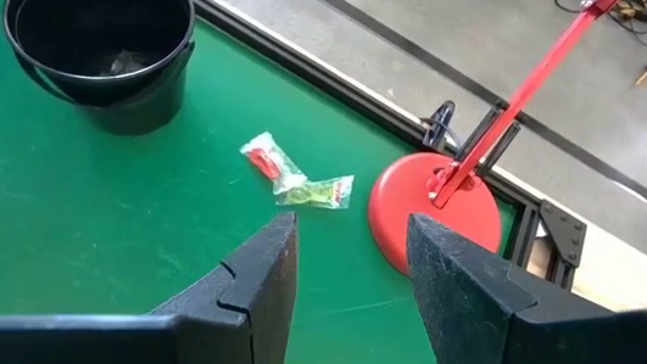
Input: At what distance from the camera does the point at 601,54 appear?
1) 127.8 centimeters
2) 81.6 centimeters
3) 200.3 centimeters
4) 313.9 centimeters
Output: 3
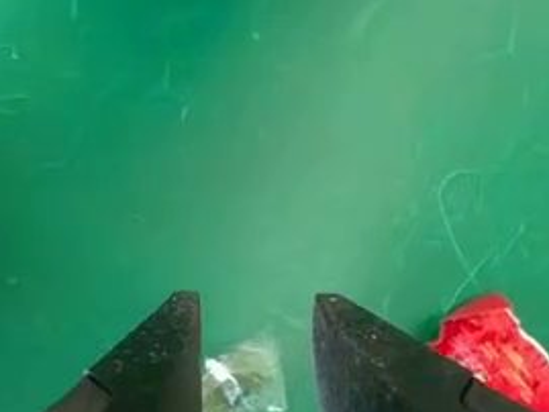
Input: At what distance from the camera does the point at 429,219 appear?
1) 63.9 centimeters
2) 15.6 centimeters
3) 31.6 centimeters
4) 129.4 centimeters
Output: 3
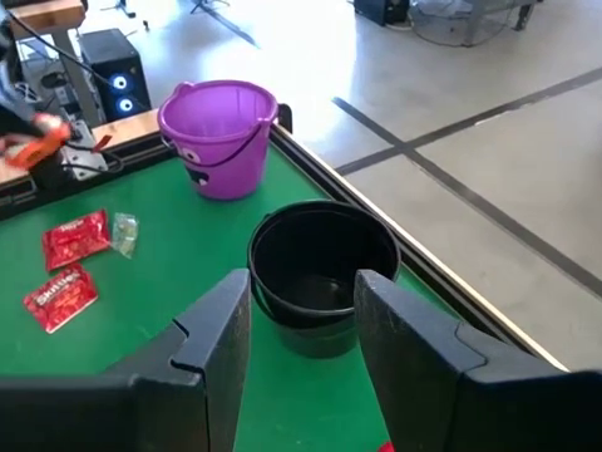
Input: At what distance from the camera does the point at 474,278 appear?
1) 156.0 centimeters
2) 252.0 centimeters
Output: 1
